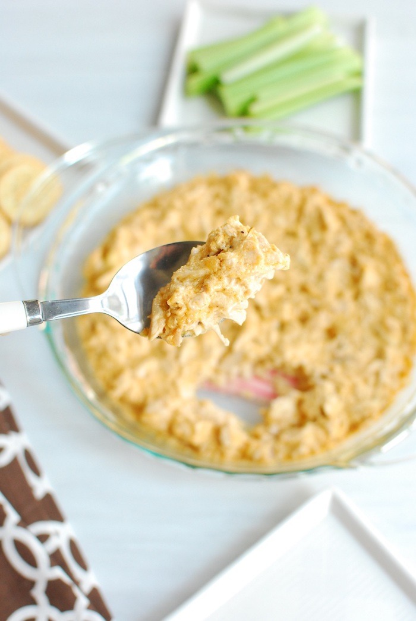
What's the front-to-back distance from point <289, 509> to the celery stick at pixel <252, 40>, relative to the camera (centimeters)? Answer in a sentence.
The depth of the celery stick at pixel <252, 40> exceeds that of point <289, 509> by 13.0 cm.
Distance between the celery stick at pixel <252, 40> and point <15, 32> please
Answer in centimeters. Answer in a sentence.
The real-world distance between the celery stick at pixel <252, 40> and point <15, 32> is approximately 17.0 cm.
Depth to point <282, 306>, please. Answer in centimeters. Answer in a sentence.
The camera is separated from point <282, 306> by 53.8 cm.
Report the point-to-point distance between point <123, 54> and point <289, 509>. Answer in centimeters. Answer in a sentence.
From point <123, 54> to point <289, 509> it is 33.7 cm.
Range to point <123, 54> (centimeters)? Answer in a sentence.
Judging by eye, point <123, 54> is 66.1 cm from the camera.
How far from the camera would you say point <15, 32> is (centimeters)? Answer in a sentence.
Along the camera's viewing axis, point <15, 32> is 67.4 cm out.
